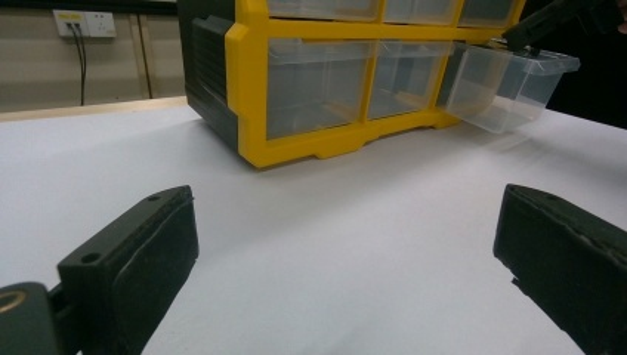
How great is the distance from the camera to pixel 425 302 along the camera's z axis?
17.4 centimetres

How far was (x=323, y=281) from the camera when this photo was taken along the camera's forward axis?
180 millimetres

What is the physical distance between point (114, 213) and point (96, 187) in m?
0.040

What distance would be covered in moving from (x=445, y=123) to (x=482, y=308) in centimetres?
28.9

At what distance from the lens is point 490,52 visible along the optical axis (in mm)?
330

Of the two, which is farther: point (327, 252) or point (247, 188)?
point (247, 188)

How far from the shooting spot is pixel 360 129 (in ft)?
1.057

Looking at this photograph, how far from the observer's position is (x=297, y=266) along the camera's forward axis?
0.187m

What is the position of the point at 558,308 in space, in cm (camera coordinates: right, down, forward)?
(5.6, 3.0, 7.3)

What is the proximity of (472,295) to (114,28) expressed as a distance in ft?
4.570

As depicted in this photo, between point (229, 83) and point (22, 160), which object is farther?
point (22, 160)

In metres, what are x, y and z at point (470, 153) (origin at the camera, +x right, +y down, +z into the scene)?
(0.176, -0.028, 0.359)

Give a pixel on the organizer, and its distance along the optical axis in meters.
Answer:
(252, 89), 0.229 meters

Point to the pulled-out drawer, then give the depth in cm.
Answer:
(510,89), 32.5 cm

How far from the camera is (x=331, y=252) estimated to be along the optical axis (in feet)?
0.658

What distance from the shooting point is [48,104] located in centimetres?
115.3

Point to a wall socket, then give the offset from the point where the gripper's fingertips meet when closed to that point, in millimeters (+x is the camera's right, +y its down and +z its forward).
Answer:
(82, 24), offset (-799, -531, 971)

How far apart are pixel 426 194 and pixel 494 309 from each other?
0.375 feet

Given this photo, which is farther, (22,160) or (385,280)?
(22,160)

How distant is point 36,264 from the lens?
170 millimetres
